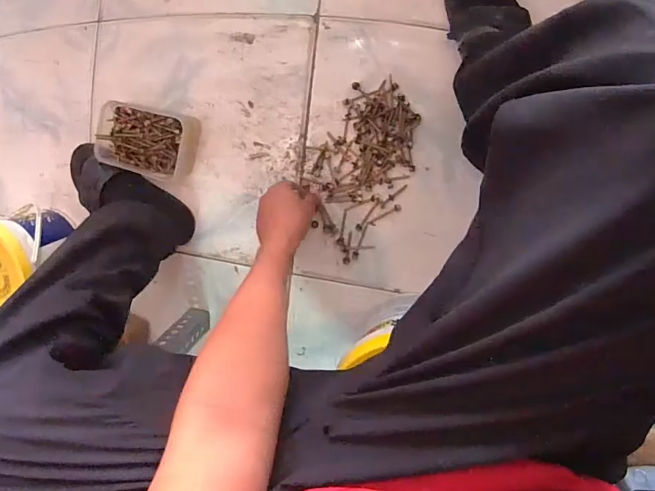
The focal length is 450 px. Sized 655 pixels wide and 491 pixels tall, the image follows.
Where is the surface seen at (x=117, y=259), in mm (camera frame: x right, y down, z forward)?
(-254, 17, 503)

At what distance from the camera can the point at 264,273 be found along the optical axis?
501 millimetres

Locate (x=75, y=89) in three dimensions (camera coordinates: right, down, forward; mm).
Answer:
(-456, -285, 689)

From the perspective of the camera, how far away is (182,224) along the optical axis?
2.295 ft

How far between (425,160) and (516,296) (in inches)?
17.78

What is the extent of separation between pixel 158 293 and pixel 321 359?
32.9cm

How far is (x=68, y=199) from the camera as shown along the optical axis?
0.756 m

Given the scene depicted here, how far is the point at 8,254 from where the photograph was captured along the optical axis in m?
0.622

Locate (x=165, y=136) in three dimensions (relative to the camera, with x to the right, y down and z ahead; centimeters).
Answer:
(-24.7, -16.7, 64.0)

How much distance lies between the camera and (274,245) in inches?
21.03

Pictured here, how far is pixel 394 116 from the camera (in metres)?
0.619

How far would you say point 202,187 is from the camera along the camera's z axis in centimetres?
70.0

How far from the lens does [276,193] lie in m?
0.596

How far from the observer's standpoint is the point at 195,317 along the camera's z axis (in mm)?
744

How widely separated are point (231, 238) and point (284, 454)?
444mm
